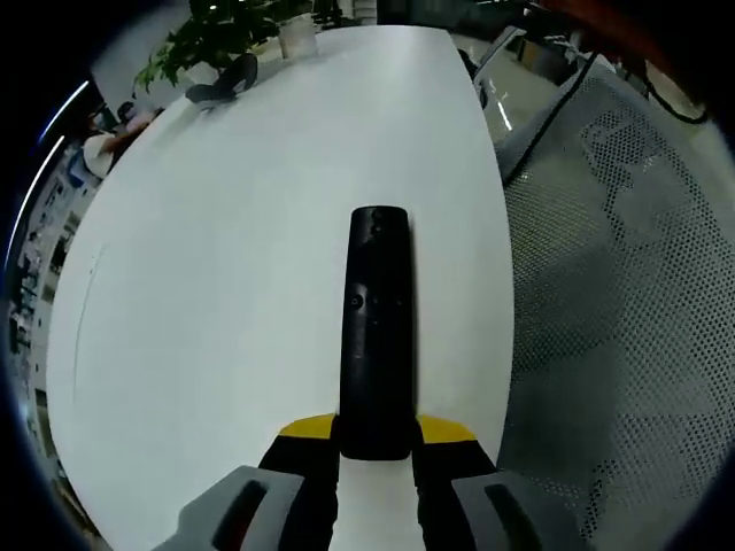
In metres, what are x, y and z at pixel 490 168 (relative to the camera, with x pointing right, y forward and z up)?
(0.101, 0.183, 0.115)

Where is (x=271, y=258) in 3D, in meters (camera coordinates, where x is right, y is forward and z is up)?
(-0.077, 0.161, 0.025)

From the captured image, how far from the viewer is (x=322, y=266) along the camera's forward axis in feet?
0.51

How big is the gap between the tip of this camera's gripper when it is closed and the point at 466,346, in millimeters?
59

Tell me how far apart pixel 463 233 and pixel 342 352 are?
0.11 meters

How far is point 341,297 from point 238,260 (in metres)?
0.09

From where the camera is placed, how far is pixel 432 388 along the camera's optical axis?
0.13 meters

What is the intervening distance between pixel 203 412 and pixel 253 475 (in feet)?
0.39

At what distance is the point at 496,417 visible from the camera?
0.392 feet

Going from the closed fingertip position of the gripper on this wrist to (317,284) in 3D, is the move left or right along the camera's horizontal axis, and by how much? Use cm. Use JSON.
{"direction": "left", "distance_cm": 3.7}

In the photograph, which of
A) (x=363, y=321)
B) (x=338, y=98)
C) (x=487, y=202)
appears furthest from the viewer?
(x=338, y=98)

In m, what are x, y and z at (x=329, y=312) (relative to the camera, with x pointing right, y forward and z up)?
(-0.031, 0.146, -0.011)

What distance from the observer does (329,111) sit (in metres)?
0.23

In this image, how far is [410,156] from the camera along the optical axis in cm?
18.9

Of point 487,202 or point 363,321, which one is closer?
point 363,321

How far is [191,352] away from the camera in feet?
0.46

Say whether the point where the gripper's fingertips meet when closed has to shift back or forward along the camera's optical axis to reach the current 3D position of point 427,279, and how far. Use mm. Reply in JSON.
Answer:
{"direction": "forward", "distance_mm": 25}

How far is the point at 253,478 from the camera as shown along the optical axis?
0.161ft

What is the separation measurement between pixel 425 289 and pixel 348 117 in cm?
21.7

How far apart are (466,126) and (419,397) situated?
26.5 centimetres

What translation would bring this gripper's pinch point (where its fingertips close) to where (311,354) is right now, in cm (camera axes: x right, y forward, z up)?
(-3.8, 1.4, 1.5)

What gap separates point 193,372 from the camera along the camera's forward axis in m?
0.13

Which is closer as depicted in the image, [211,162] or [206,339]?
[206,339]

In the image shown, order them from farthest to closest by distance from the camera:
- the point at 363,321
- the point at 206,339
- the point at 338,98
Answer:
1. the point at 338,98
2. the point at 206,339
3. the point at 363,321

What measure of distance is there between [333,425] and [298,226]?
0.451 ft

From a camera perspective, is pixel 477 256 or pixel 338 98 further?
pixel 338 98

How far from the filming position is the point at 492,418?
0.12 metres
